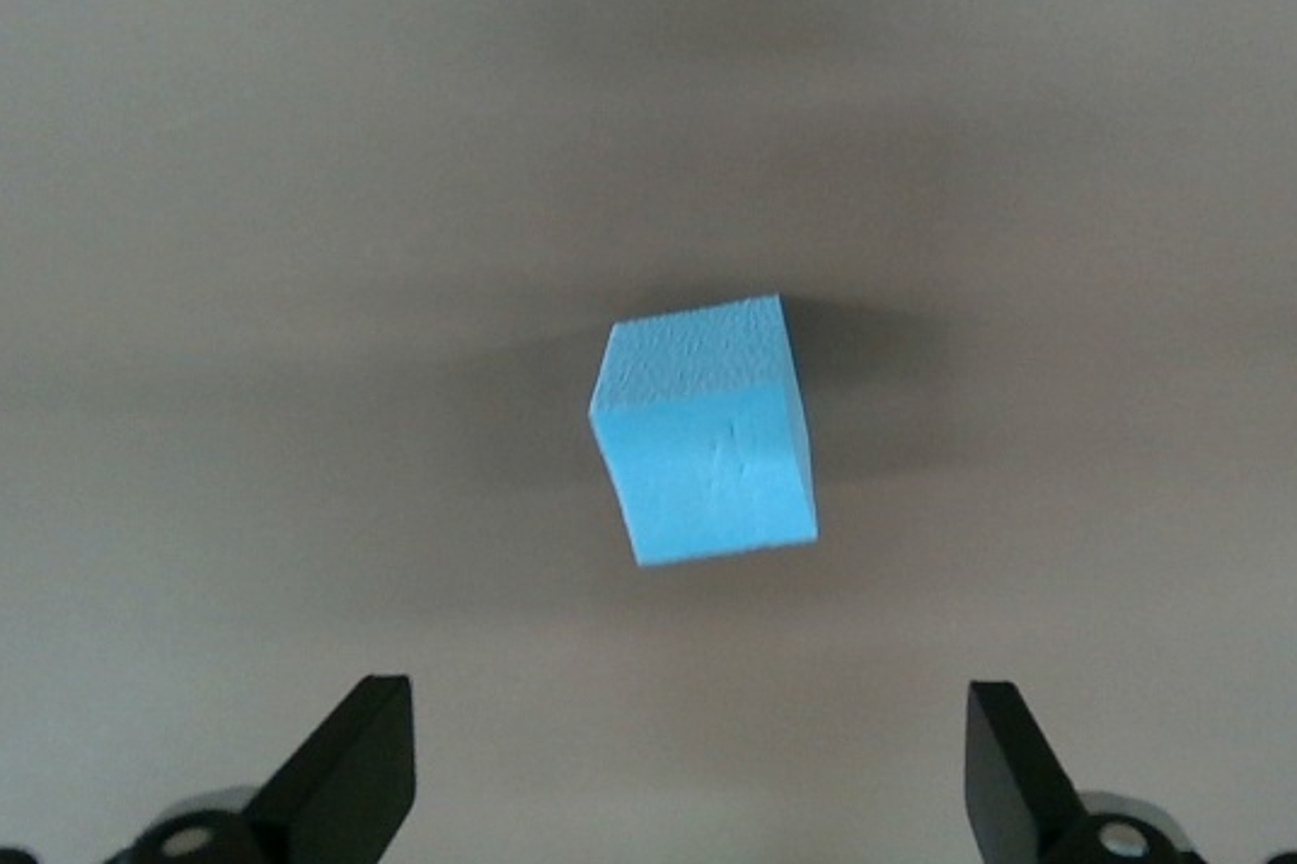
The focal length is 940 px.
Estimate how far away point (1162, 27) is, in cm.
28.6
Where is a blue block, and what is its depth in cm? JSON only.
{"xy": [693, 412], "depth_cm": 27.5}
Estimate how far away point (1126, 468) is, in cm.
36.9
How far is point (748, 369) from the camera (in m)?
0.283
